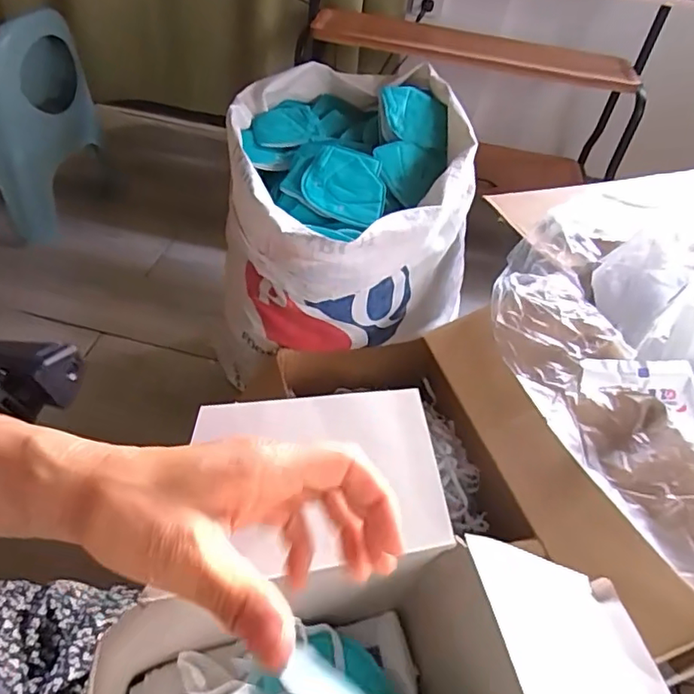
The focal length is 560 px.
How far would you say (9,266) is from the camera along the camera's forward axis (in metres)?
1.329

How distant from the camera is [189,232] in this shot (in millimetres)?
1686

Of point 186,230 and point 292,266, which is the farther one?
point 186,230

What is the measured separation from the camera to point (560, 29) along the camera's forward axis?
4.437 ft

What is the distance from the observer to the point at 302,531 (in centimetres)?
31.2

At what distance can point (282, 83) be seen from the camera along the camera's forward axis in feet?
2.849

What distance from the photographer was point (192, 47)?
1.608 metres

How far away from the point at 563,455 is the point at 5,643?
1.672 ft

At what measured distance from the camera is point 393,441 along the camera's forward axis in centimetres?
38.9

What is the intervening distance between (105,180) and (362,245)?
1.342 meters

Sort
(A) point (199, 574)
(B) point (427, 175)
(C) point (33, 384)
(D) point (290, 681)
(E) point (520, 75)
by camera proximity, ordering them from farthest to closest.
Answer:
(E) point (520, 75)
(B) point (427, 175)
(C) point (33, 384)
(A) point (199, 574)
(D) point (290, 681)

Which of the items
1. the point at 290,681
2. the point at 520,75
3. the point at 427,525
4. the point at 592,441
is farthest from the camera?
the point at 520,75

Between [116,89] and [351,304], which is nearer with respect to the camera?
[351,304]

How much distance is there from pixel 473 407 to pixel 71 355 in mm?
472

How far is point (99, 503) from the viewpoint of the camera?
0.243 metres

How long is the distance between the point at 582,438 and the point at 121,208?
151.7 cm

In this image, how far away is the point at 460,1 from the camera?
51.87 inches

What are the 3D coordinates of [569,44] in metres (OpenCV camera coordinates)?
(0.585, -0.809, 1.400)

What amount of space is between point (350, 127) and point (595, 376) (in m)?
0.546

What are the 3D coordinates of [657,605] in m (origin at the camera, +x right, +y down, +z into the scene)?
(0.267, 0.215, 0.534)

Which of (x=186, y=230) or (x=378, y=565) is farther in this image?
(x=186, y=230)

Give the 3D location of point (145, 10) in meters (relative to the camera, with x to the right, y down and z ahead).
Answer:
(-0.609, -1.023, 1.547)

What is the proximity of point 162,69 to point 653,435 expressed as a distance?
170.0cm
